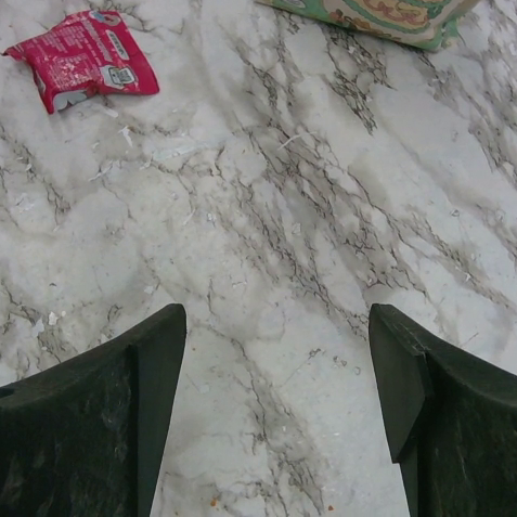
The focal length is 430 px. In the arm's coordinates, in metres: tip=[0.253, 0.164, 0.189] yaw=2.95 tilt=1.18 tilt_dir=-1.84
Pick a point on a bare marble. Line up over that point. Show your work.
Bare marble: at (312, 172)
Where the gripper would land: (241, 353)
Offset right in the picture ≈ 0.056 m
Offset up in the picture ≈ 0.150 m
Picture right, in the arm's axes = (cos(yaw), sin(yaw)) = (cos(2.95), sin(2.95)) = (-0.982, 0.190)
Picture up, in the arm's axes = (-sin(yaw), cos(yaw)) = (-0.190, -0.982)
Move = offset right · picture right + offset up · picture up = 0.056 · (-0.982, 0.190) + 0.150 · (-0.190, -0.982) = (-0.083, -0.137) m
Target = tip + move = (0.253, 0.164) + (-0.083, -0.137) = (0.170, 0.027) m
Distance to move = √((-0.083)² + (-0.137)²) = 0.160 m
Lined up already (within 0.02 m)? 0.160 ≥ 0.02, so no
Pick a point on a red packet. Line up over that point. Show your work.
Red packet: at (89, 55)
Where the gripper would land: (241, 353)
Offset right in the picture ≈ -0.128 m
Offset up in the picture ≈ 0.229 m
Picture right, in the arm's axes = (cos(yaw), sin(yaw)) = (cos(2.95), sin(2.95)) = (-0.982, 0.190)
Picture up, in the arm's axes = (-sin(yaw), cos(yaw)) = (-0.190, -0.982)
Move = offset right · picture right + offset up · picture up = -0.128 · (-0.982, 0.190) + 0.229 · (-0.190, -0.982) = (0.082, -0.249) m
Target = tip + move = (0.253, 0.164) + (0.082, -0.249) = (0.335, -0.085) m
Distance to move = √(0.082² + (-0.249)²) = 0.262 m
Lined up already (within 0.02 m)? 0.262 ≥ 0.02, so no
